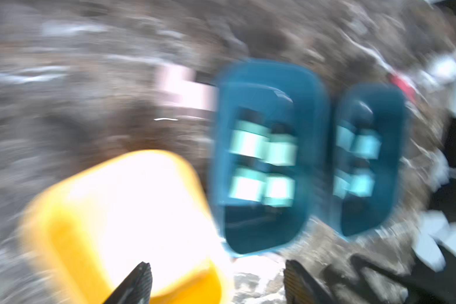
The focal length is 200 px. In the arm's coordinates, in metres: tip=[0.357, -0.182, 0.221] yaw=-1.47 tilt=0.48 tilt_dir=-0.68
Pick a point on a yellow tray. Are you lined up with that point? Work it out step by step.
Yellow tray: pixel (127, 213)
Going straight down, the gripper lands at: (167, 177)
Offset right in the picture ~ -0.057 m
Offset up in the picture ~ -0.044 m
Picture right, in the arm's axes = (cos(yaw), sin(yaw)) = (cos(-1.47), sin(-1.47)) = (0.101, -0.995)
Picture up, in the arm's axes = (-sin(yaw), cos(yaw)) = (0.995, 0.101)
Move = offset right * picture right + offset up * picture up = -0.057 * (0.101, -0.995) + (-0.044) * (0.995, 0.101) = (-0.050, 0.052) m
Goal = tip + move = (0.357, -0.182) + (-0.050, 0.052) = (0.307, -0.130) m
Length of the move = sqrt((-0.050)**2 + 0.052**2) = 0.072 m
Lined up (within 0.02 m)? 0.072 >= 0.02, so no
